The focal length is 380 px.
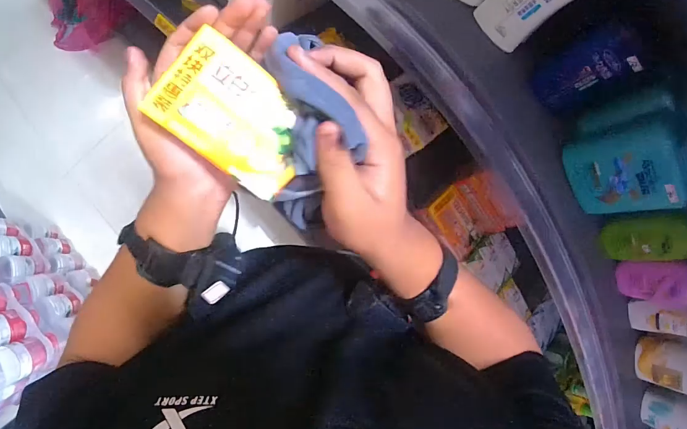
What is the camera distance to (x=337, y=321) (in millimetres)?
338

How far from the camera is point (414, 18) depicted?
347 millimetres

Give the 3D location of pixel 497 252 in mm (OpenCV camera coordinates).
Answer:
(288, 58, 661)

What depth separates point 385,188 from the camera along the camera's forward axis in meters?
0.260

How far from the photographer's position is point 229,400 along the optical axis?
0.885ft

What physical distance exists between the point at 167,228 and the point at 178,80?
122 mm

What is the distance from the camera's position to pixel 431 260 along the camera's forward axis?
12.27 inches

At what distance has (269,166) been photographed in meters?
0.247

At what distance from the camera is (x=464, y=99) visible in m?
0.374

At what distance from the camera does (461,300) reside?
1.097ft

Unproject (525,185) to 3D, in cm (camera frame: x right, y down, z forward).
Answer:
(20.3, -3.8, 38.3)

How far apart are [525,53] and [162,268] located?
0.464 m

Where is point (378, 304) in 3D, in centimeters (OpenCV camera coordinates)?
(3.4, 8.0, 34.4)

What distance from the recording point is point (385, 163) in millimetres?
257
